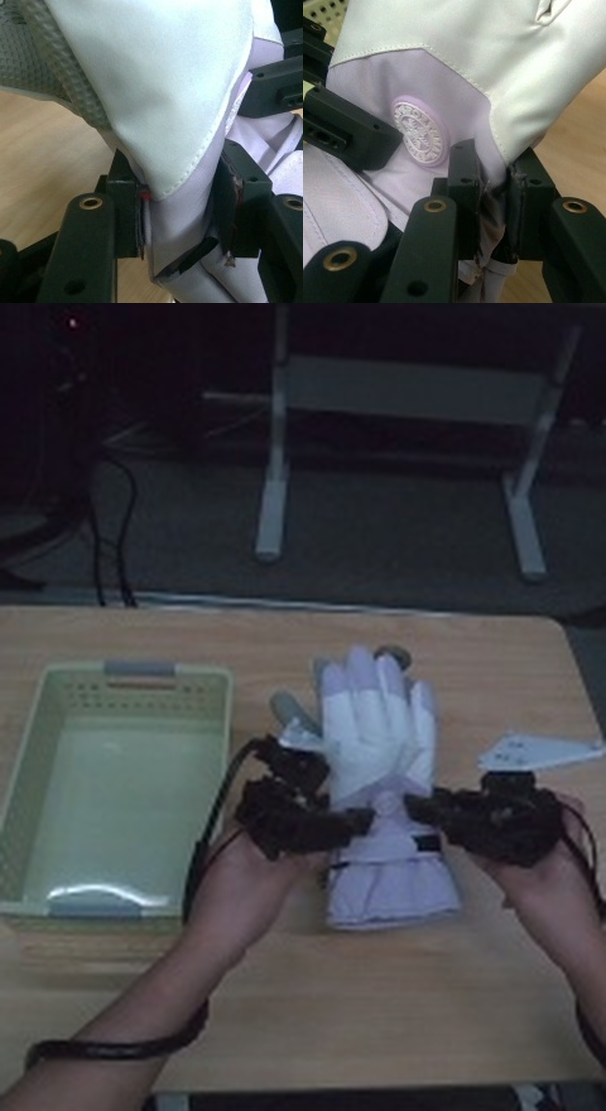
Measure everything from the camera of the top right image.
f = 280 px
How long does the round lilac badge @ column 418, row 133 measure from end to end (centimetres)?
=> 2.9 cm.
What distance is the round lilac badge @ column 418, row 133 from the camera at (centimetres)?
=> 10.3 cm.
